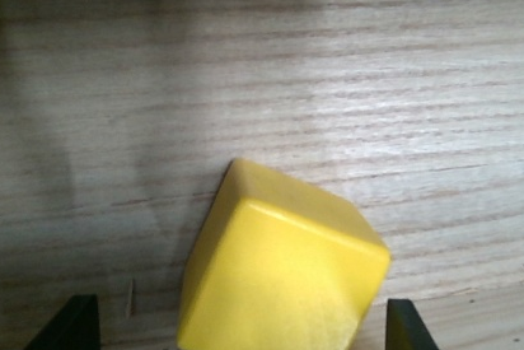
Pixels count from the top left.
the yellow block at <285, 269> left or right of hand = right
